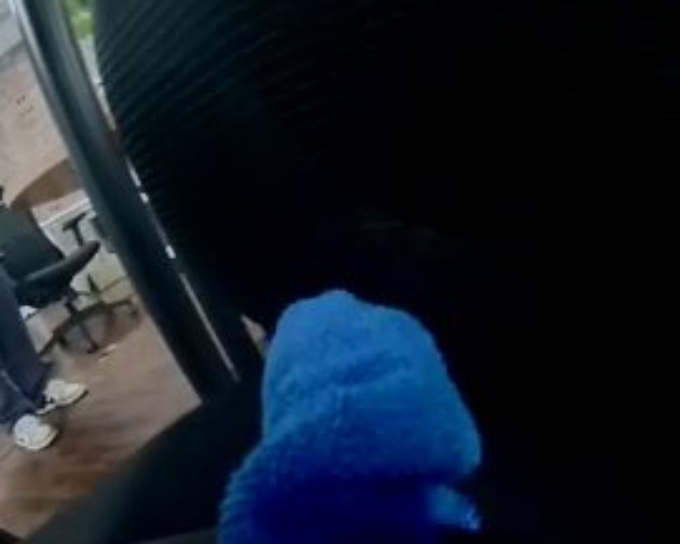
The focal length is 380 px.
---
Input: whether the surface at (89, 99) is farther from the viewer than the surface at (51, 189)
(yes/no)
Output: no
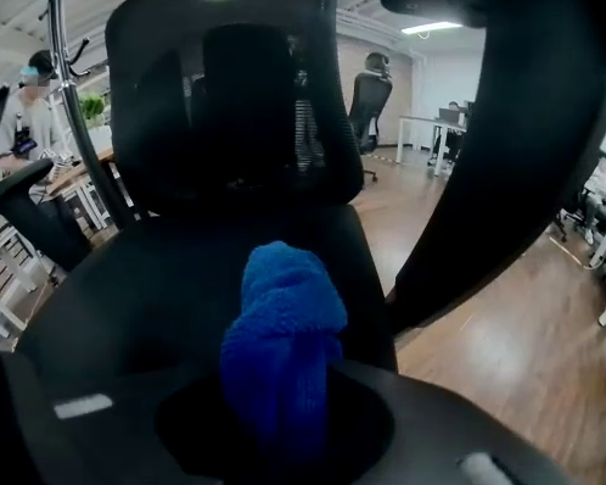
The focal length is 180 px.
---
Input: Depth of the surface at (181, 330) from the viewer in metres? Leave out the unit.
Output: 0.149
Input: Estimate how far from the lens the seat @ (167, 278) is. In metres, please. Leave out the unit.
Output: 0.200
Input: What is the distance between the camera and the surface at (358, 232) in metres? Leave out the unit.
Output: 0.256
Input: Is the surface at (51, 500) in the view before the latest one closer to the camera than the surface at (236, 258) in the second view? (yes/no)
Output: no
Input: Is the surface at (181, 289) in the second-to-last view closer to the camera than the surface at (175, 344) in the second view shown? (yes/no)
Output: no
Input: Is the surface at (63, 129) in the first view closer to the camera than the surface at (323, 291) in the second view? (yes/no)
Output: no
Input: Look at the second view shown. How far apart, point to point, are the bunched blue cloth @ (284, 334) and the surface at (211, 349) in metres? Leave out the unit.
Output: 0.122
